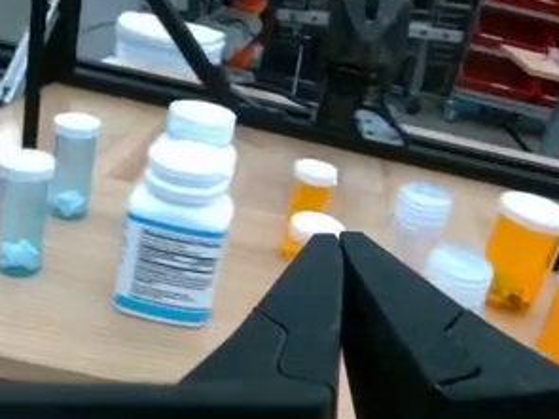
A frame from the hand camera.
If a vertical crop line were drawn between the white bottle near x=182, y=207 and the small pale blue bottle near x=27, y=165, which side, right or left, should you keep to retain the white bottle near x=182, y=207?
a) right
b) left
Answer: a)
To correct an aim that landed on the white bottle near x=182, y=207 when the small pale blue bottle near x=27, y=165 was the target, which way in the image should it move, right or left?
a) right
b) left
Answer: b)
